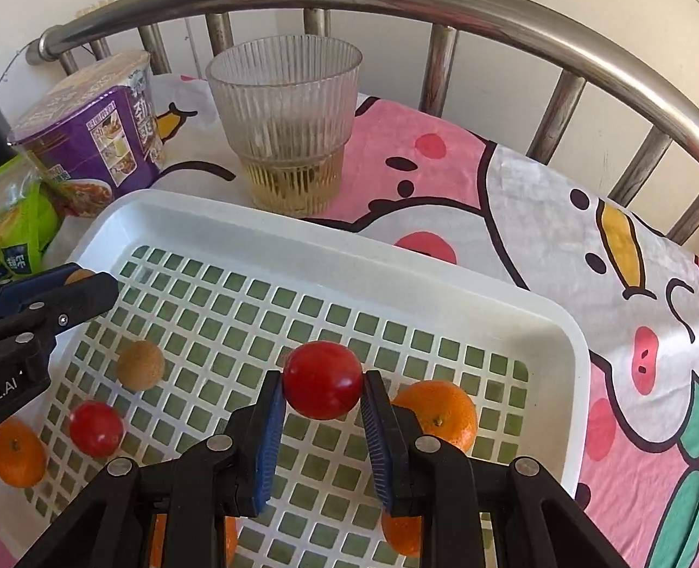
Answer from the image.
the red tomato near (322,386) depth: 0.106 m
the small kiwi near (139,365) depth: 0.135 m
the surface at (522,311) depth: 0.159 m
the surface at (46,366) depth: 0.069 m
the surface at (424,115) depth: 0.293 m
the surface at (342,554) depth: 0.117 m
